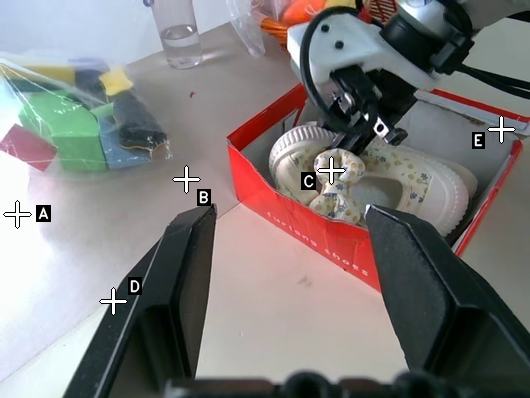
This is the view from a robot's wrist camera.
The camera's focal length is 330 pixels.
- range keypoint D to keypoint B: 30.9 centimetres
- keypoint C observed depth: 26.7 centimetres
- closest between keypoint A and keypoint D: keypoint D
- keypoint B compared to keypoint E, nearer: keypoint E
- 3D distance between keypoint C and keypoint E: 16.9 centimetres
